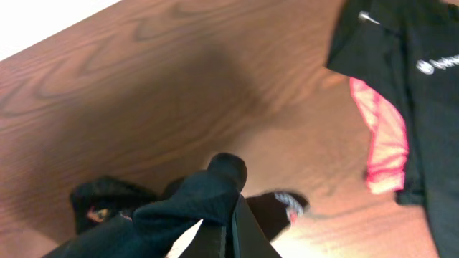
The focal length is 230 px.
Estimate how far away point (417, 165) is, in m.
0.392
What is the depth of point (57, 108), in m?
0.473
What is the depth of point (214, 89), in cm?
44.9
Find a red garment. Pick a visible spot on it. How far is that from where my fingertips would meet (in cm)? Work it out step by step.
Where the fingertips would meet: at (226, 213), depth ≈ 9.5 cm
Red garment: at (388, 153), depth ≈ 40.4 cm
Ahead = object depth - fingertip depth = 40.4 - 9.5 = 30.9 cm
Right of the fingertips ≈ 28.2 cm
Down from the fingertips ≈ 1.0 cm
Straight-line distance = sqrt(ahead^2 + right^2 + down^2) = sqrt(30.9^2 + 28.2^2 + 1.0^2) = 41.8 cm
